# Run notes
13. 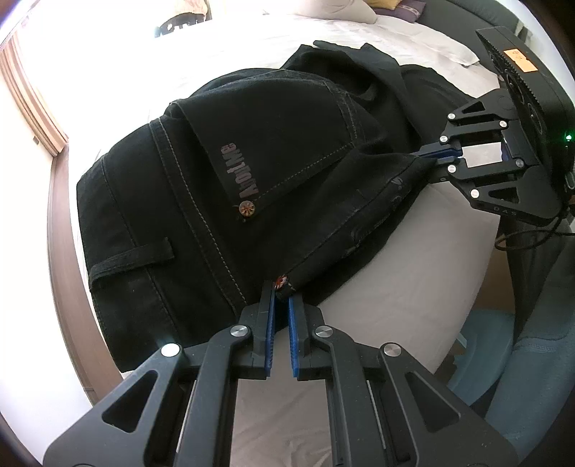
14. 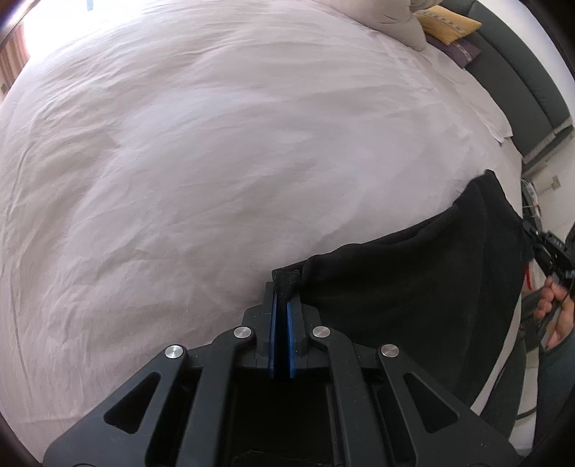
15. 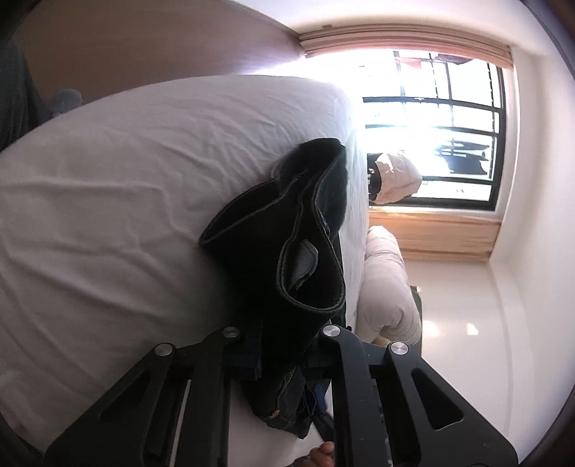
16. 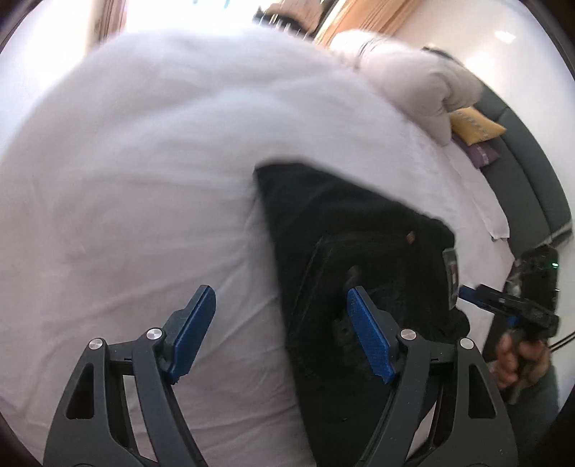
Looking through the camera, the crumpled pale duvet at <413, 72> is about 25 inches away.
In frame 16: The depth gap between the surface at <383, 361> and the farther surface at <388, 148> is 13 inches.
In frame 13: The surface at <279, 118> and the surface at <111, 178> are 5 inches apart.
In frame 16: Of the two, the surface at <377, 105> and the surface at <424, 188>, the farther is the surface at <377, 105>.
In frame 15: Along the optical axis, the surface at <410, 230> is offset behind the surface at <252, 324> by 111 inches.
